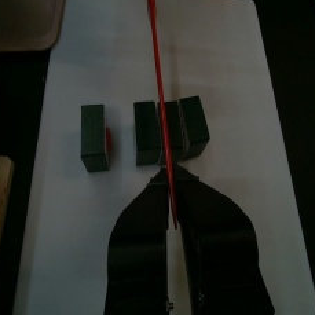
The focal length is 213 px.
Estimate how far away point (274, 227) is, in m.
0.20
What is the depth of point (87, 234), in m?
0.18
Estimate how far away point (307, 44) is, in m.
0.28
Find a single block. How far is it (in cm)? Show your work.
Pixel: (92, 135)
Edge pixels: (81, 138), (105, 138)
Apparent span = 105 - 81 = 24 px
Actual span ≈ 1.8 cm
Depth = focal length × actual span / apparent span = 213 × 1.8 / 24 = 16.0 cm
